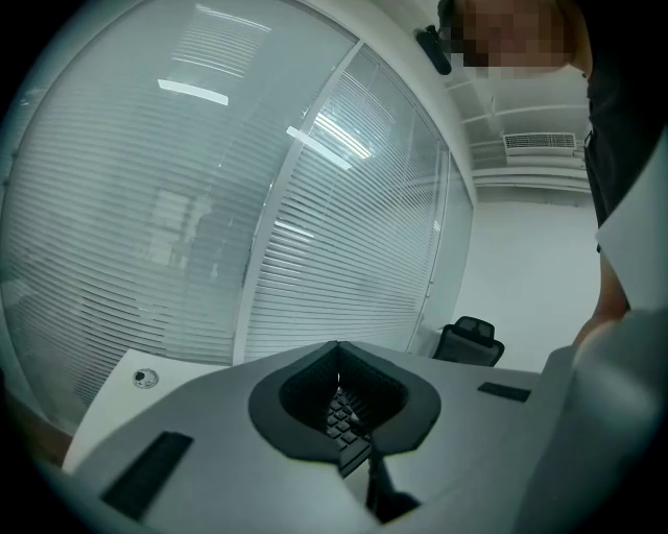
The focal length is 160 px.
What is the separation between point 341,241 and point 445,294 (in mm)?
1205

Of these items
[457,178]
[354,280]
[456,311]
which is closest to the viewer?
[354,280]

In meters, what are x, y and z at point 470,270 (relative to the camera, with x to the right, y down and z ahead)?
(1.561, 0.048, 1.481)

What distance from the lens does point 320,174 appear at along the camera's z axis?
1.454ft

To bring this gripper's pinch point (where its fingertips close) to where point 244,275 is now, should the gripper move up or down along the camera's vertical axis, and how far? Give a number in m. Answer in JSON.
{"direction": "up", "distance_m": 0.029}

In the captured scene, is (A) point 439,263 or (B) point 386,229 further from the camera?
(A) point 439,263

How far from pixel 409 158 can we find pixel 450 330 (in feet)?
3.927

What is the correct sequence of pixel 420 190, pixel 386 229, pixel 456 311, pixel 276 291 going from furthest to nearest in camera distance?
pixel 456 311
pixel 420 190
pixel 386 229
pixel 276 291

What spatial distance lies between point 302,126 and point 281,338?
65.1cm

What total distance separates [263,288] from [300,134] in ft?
1.498

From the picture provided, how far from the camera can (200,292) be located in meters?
0.319

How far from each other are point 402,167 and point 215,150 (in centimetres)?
74.4

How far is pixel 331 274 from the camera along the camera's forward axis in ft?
1.718

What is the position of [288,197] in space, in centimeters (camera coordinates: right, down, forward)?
(-12.6, -19.0, 40.4)

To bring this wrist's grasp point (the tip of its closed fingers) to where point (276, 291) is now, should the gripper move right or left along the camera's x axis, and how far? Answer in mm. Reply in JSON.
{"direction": "left", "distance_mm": 174}

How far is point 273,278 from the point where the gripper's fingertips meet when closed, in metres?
0.359

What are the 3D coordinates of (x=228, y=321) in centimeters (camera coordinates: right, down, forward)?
(-28.7, 15.0, 36.6)

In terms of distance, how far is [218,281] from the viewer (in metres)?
0.342

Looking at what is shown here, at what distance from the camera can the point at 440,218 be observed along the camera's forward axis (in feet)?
3.066

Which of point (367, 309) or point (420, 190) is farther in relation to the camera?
point (420, 190)

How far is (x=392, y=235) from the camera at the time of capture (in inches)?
26.34

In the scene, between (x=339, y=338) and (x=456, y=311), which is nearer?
(x=339, y=338)

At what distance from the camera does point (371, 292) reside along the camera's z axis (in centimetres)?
64.9

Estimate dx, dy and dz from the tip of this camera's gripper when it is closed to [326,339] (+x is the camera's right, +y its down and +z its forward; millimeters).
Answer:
(-38, 220, 446)

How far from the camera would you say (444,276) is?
1104 mm

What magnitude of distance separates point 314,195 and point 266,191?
141 millimetres

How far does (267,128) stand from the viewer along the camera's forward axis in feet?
1.073
